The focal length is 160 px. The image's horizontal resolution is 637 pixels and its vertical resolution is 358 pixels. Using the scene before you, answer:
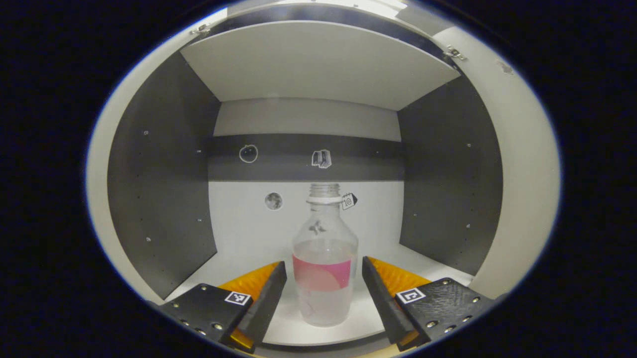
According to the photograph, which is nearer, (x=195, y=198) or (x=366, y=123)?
(x=195, y=198)

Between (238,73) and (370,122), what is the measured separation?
13.72 inches

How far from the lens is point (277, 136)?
34.4 cm

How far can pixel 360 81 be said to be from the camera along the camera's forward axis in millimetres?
277

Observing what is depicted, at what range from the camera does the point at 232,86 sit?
0.877 ft

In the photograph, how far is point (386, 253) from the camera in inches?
14.24

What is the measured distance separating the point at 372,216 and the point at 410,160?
0.20 meters

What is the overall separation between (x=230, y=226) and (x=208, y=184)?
12.6cm

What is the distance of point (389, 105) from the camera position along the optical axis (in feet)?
1.22

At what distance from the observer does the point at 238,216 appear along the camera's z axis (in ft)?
1.07

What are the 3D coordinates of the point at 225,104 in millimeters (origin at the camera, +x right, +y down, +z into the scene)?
(-242, -222, 323)

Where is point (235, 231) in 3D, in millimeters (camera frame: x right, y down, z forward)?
(-198, 141, 323)

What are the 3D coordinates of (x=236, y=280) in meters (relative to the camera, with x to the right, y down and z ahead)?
(-0.068, 0.095, 0.093)

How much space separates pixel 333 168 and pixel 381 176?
0.13m

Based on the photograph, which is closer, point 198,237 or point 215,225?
point 198,237

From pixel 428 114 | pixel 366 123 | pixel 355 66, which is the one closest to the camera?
pixel 355 66

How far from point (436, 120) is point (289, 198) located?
0.39 meters

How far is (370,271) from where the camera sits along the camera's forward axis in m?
0.12

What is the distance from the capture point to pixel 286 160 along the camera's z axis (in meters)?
0.35

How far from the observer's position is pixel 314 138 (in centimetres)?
35.9

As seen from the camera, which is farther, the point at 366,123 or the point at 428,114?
the point at 366,123

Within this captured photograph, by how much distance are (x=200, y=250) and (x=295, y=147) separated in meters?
0.34

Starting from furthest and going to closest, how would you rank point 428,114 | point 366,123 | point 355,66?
point 366,123
point 428,114
point 355,66
